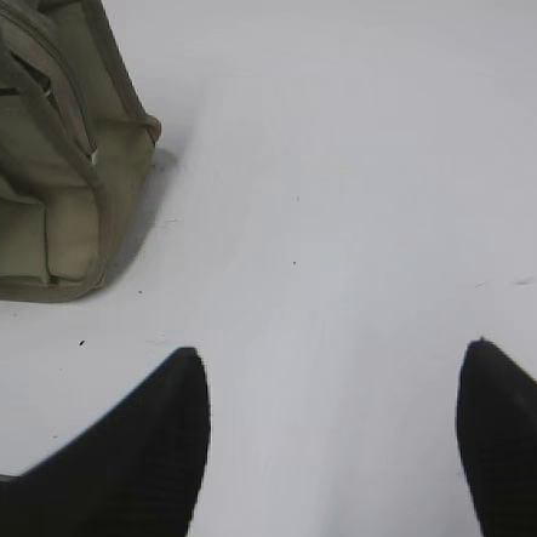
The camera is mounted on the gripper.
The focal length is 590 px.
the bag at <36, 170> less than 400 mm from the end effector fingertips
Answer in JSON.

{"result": true}

